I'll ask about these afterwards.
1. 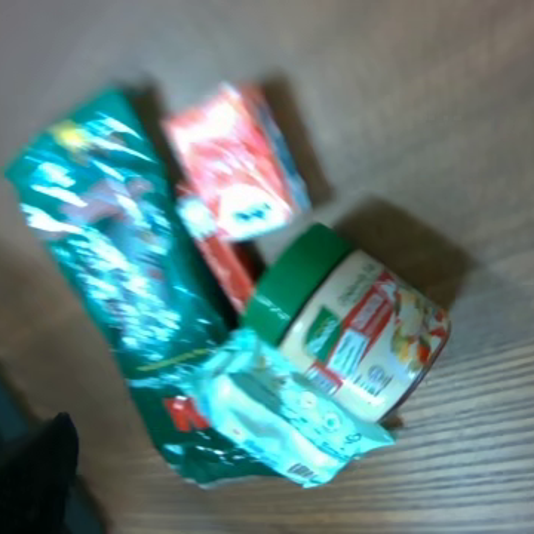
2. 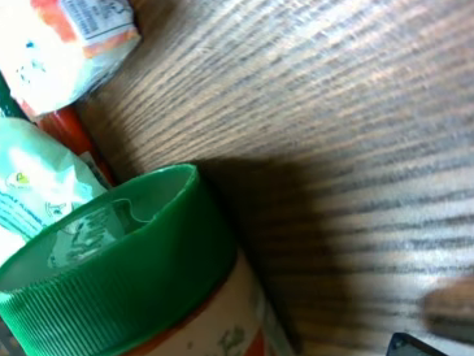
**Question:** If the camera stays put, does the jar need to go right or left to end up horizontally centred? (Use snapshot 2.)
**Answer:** right

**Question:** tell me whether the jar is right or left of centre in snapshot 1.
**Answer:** right

